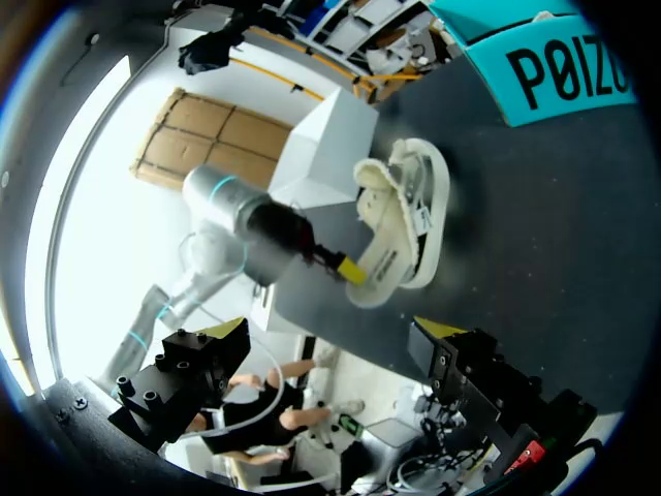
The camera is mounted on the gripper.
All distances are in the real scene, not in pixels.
**How far is point [380, 168] to point [203, 129]? Tell me briefly.**
Best guess: 1.637 metres.

**How far is point [510, 299] to point [301, 377]? Tell me briefly.**
Best guess: 1.864 metres.

**How far is point [183, 152] to point [375, 361]? Tell me briefly.**
Best guess: 1.682 metres.

**Which is farther from the spot the photo was taken from, point [183, 152] or point [510, 299]? Answer in a sentence.**
Point [183, 152] is further away.

**Could you estimate how much farther point [375, 361] is from the camera than point [380, 168]? Tell me briefly.**
Estimated 0.063 metres.

